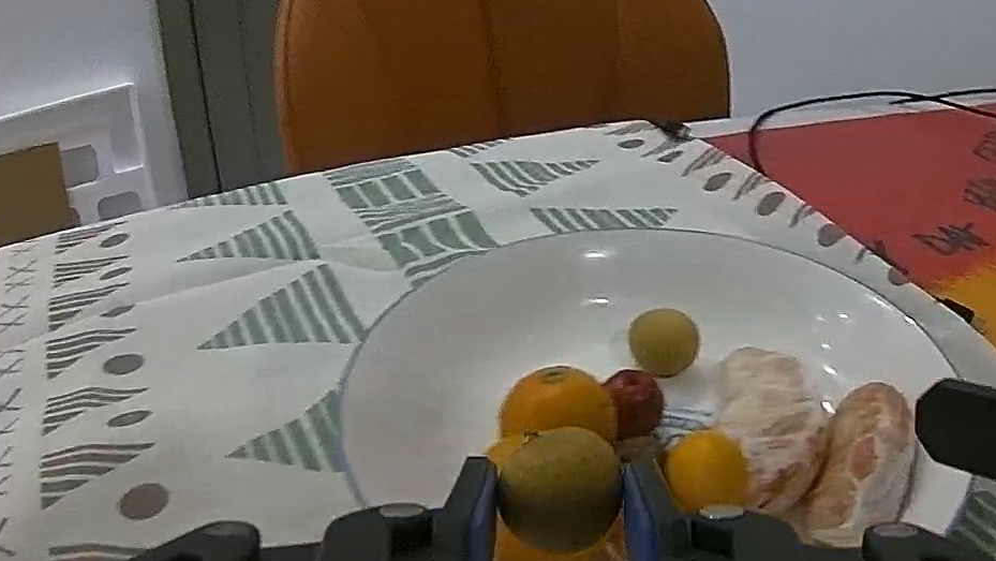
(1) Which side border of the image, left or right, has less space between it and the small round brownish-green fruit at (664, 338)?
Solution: right
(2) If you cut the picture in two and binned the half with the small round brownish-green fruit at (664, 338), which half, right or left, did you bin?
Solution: right
